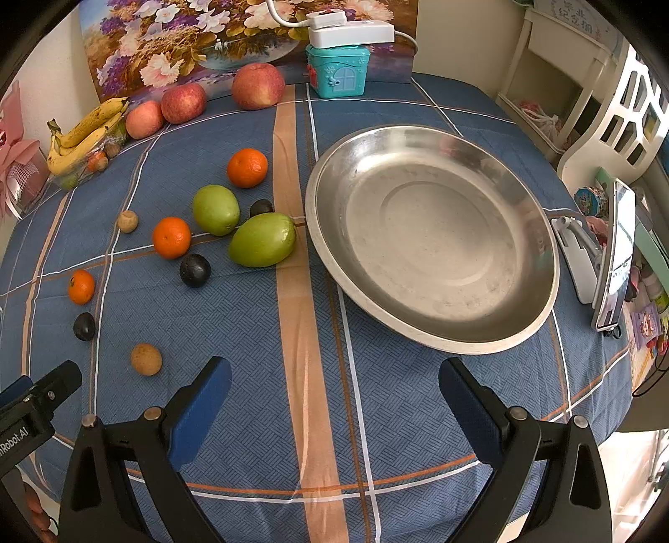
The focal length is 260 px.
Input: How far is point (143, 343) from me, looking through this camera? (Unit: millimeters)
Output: 156
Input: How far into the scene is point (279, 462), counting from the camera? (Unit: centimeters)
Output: 14.0
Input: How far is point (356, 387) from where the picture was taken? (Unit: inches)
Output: 6.4
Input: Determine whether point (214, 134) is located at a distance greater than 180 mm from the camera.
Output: yes
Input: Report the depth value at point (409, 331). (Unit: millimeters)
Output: 145
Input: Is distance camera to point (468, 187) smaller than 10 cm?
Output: no
